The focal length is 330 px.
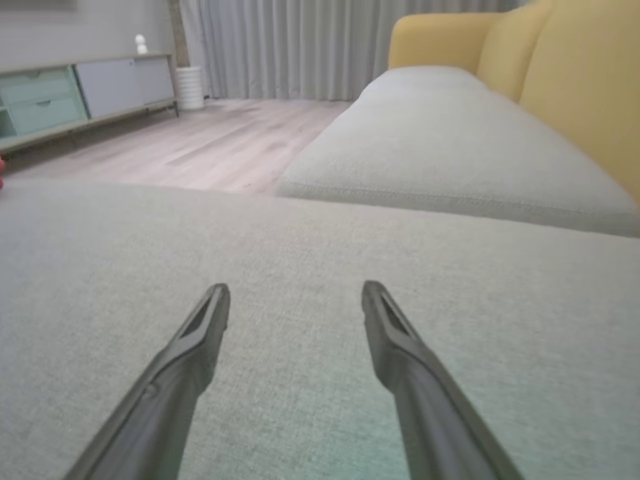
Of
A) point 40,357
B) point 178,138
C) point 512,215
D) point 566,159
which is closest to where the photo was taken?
point 40,357

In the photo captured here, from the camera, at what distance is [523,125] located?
0.75m

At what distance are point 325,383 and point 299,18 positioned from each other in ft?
12.61

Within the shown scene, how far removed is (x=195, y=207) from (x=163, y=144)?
205.6 cm

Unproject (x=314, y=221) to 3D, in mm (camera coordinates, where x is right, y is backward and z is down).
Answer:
(-6, -310, -18)

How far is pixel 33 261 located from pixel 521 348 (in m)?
0.35

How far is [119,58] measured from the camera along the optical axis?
2.19 m

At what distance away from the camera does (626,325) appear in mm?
196

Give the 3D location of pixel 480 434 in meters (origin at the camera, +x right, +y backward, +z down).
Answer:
(0.029, -0.058, 0.035)

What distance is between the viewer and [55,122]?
1.81 m

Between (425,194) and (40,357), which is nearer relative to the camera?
(40,357)

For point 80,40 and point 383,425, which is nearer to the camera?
point 383,425

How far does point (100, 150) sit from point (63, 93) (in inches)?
14.03

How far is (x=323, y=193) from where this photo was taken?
530 mm

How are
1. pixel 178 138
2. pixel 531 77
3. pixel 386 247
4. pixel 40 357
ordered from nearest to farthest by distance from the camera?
pixel 40 357 → pixel 386 247 → pixel 531 77 → pixel 178 138

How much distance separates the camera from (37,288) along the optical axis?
0.21 m

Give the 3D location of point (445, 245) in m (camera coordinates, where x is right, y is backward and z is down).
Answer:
(0.100, -0.273, 0.005)

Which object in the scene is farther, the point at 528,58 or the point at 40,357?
the point at 528,58

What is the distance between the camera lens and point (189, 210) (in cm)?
33.1

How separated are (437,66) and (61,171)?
97.19 inches

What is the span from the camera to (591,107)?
756mm

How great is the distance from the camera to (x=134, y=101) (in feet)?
7.77

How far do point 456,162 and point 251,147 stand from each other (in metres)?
1.64
